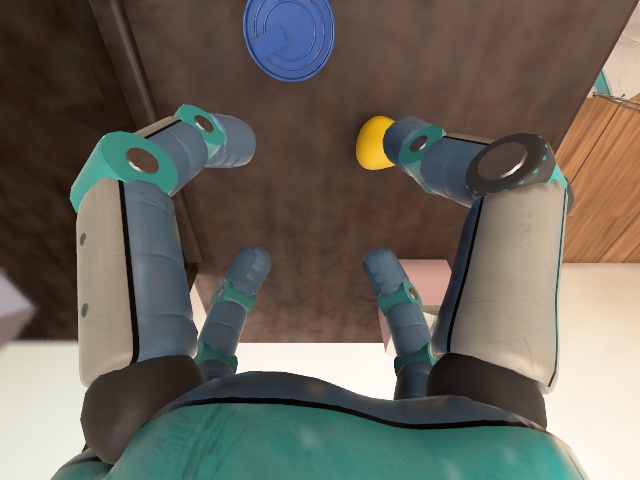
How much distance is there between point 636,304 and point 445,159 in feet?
6.509

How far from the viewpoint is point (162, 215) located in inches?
2.29

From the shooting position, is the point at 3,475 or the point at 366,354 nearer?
the point at 3,475

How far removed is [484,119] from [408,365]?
379 millimetres

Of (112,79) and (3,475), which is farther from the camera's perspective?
(112,79)

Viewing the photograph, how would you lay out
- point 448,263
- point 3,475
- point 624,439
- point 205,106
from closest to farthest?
1. point 3,475
2. point 205,106
3. point 448,263
4. point 624,439

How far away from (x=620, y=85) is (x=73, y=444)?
4.230 feet

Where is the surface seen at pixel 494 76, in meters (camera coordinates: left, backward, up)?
(-0.195, -0.359, 0.183)

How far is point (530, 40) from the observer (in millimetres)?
336

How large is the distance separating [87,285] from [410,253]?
53.0 centimetres

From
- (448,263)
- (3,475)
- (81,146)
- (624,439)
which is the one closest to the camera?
(3,475)

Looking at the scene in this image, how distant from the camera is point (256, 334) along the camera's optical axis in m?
0.710

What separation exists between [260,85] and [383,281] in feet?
1.030

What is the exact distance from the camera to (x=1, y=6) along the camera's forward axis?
219 mm

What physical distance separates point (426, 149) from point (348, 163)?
14.07 inches

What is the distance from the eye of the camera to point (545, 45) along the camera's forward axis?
339 millimetres

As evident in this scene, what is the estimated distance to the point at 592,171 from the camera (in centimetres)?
128.4

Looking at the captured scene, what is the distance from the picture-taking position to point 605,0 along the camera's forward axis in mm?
314

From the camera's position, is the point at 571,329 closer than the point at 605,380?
No

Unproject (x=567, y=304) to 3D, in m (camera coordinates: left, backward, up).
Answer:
(-1.111, -1.444, -0.290)

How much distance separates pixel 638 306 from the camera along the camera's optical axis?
144.1 cm

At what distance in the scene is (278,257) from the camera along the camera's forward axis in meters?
0.549

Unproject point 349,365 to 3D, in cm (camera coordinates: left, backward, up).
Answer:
(-11.2, -121.7, -47.5)
